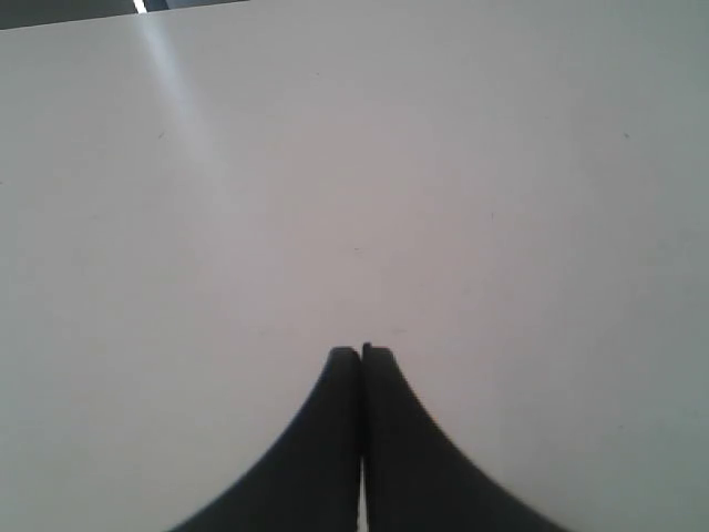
real distance the spot at (163, 360) to the spot at (689, 236)	294 mm
real distance the spot at (256, 126) to the spot at (147, 187)	104 mm
real distance the spot at (183, 265) to the spot at (599, 362)	243 mm
the spot at (163, 360) depth value	291 mm
greater camera distance (the spot at (256, 126), the spot at (689, 236))	the spot at (256, 126)
distance from camera to the spot at (599, 362)	254 mm
the spot at (183, 265) camera distance	346 mm
estimated depth of the spot at (525, 511)	64 mm
